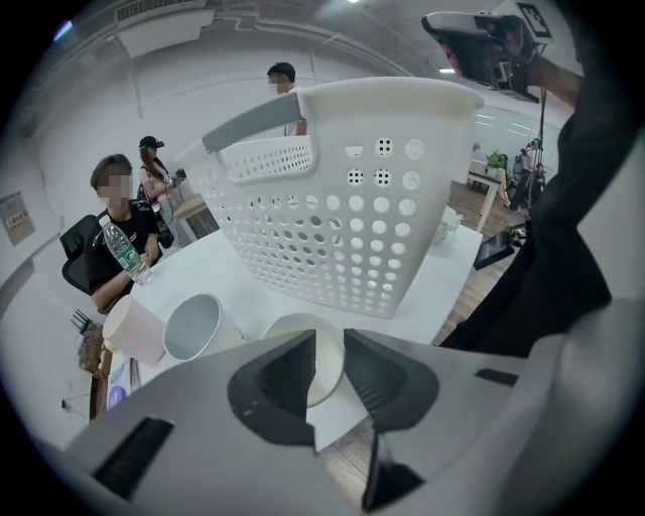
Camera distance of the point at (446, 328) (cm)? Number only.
79.9

